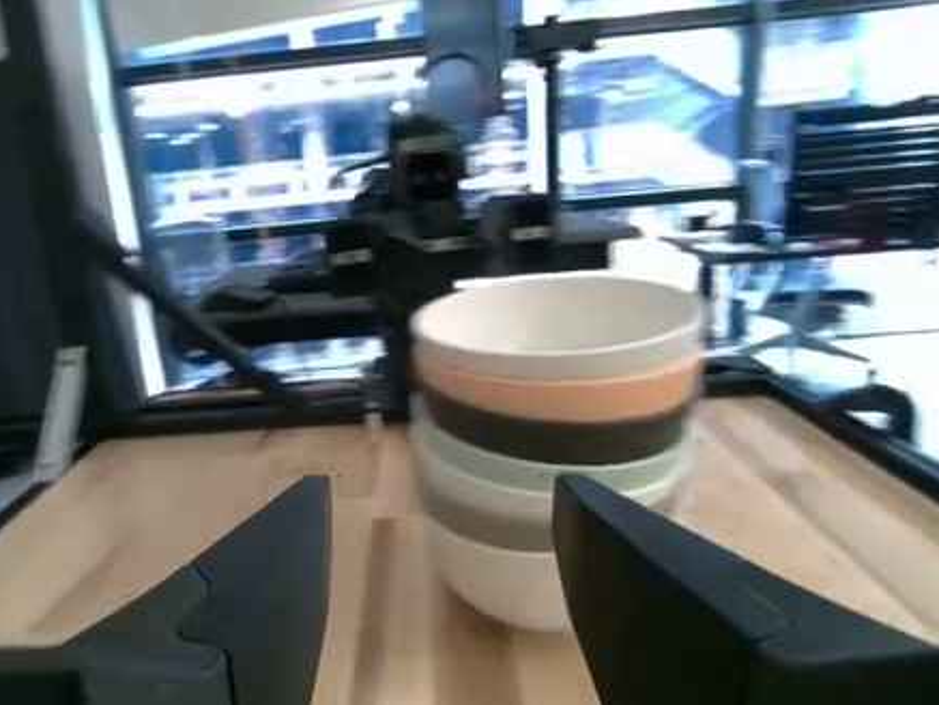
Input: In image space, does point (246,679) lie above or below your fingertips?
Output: below
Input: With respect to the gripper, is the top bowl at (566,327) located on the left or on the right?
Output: right
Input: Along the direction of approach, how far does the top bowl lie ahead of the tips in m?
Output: 0.316 m
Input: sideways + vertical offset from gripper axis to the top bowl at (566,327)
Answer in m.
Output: 0.100 m right; 0.063 m down
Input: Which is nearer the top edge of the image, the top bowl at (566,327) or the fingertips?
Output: the top bowl at (566,327)
